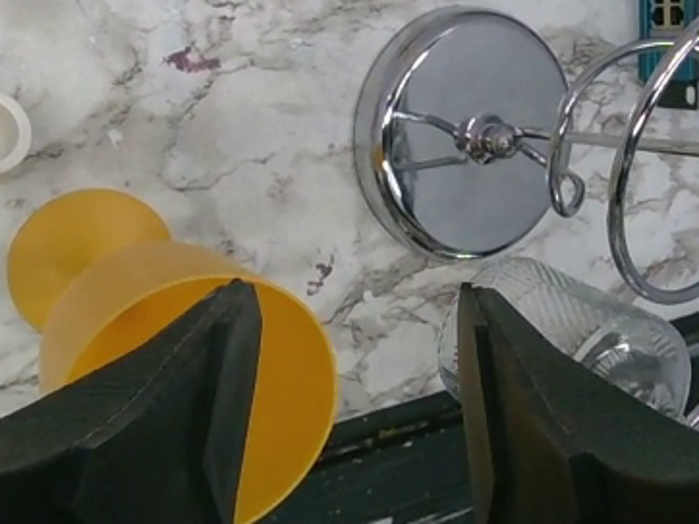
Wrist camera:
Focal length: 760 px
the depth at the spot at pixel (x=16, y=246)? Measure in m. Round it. 0.34 meters.
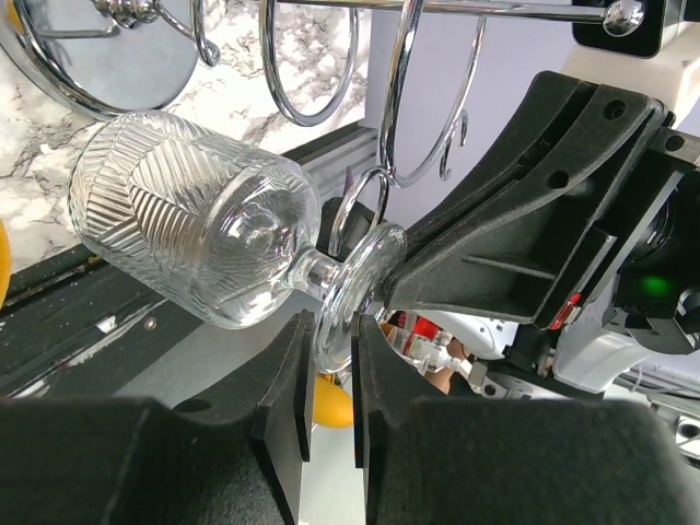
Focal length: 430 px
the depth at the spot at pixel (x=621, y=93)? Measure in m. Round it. 0.16 meters.
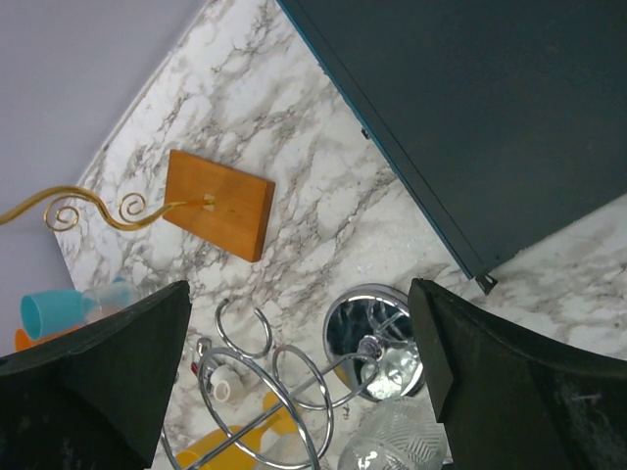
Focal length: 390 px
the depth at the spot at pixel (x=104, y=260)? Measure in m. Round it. 0.82 meters.
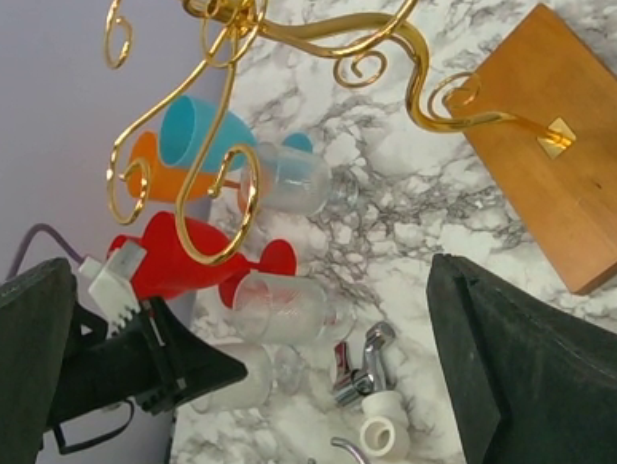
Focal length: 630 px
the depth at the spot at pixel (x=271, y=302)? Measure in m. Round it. 0.62 meters.
